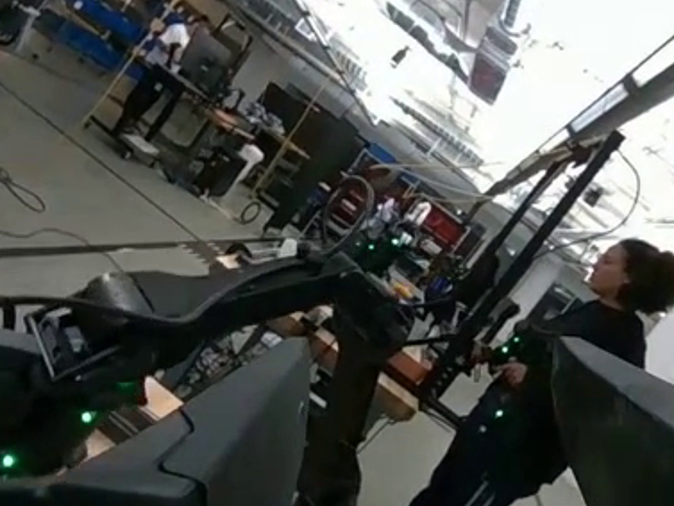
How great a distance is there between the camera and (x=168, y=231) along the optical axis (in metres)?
4.739

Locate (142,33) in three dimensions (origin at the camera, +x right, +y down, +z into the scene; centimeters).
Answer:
(-171.9, -195.4, 533.0)

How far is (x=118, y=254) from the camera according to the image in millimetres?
3730

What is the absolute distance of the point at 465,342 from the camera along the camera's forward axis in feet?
6.023

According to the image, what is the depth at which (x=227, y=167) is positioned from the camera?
5559 mm

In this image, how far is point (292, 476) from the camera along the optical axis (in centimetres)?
9.2

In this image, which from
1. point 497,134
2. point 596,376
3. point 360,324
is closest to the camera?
point 596,376

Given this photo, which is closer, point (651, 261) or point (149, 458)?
point (149, 458)

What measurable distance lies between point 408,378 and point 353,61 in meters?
3.931

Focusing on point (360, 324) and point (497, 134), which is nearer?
point (360, 324)

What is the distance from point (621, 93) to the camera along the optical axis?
8.653ft

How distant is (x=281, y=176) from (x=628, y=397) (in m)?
5.414

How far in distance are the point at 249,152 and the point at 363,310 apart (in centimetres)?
502.5

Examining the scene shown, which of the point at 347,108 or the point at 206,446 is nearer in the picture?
the point at 206,446

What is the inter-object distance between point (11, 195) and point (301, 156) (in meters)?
2.490

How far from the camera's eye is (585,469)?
0.289 ft

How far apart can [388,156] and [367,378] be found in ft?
15.300

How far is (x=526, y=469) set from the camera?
1594 millimetres

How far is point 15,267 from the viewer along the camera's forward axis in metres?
2.854

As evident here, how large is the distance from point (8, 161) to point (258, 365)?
4.385 m

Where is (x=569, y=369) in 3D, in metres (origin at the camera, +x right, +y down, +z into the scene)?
(0.039, 0.020, 0.094)

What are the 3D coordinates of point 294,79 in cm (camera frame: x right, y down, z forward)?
(-37.6, -156.8, 532.7)

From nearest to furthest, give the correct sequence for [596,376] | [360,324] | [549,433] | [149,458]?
1. [149,458]
2. [596,376]
3. [360,324]
4. [549,433]
